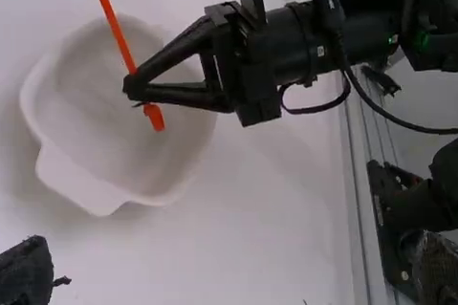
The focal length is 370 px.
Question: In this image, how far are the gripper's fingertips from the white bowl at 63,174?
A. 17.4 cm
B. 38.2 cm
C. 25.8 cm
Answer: A. 17.4 cm

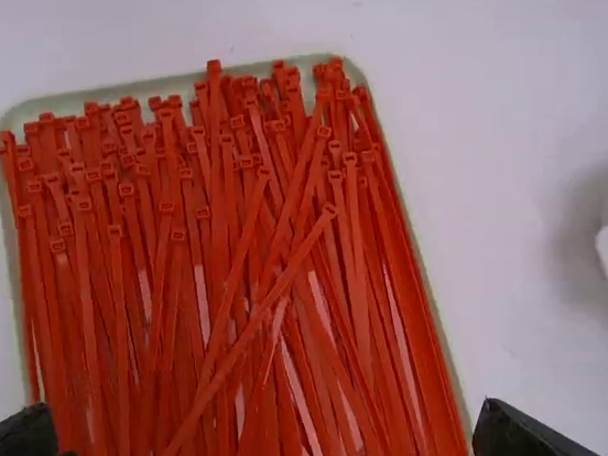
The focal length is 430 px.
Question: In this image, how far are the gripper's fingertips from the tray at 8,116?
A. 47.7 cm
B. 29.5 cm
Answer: B. 29.5 cm

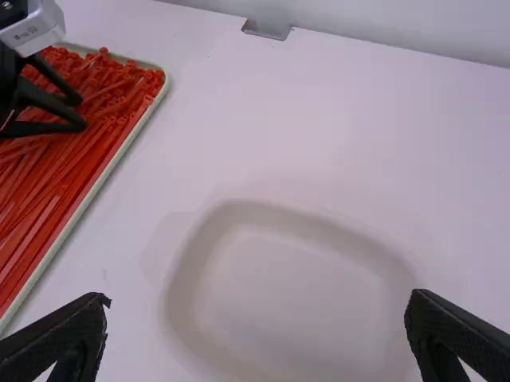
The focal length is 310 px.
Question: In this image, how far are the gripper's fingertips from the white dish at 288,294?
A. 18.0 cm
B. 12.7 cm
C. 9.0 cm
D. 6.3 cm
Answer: A. 18.0 cm

